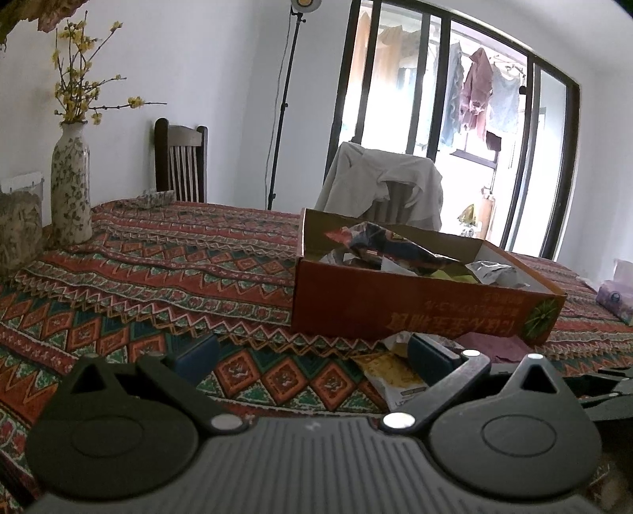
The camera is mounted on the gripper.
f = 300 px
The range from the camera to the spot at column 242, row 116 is 167.9cm.
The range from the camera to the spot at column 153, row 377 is 7.3cm.
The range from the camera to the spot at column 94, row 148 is 48.5cm.
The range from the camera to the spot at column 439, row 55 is 167.6cm.
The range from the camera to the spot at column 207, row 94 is 106.4cm.
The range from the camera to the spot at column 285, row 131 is 179.5cm.
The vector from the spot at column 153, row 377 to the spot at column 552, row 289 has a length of 40.7cm.
